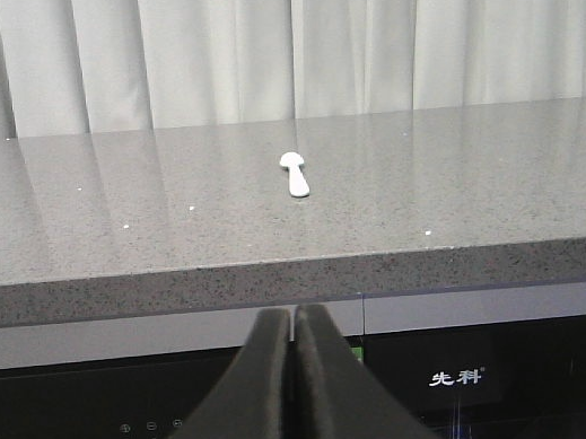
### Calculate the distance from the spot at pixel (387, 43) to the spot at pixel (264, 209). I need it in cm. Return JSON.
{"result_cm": 58.0}

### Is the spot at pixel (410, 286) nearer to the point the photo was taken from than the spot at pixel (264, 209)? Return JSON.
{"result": true}

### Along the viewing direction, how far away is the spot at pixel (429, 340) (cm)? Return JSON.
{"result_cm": 53.5}

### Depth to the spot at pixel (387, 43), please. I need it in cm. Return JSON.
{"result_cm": 104.9}

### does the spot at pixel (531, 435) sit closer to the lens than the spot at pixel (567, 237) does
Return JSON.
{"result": false}

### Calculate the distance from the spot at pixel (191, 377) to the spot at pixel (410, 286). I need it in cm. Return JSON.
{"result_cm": 21.9}

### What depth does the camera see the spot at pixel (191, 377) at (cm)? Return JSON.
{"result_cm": 53.1}

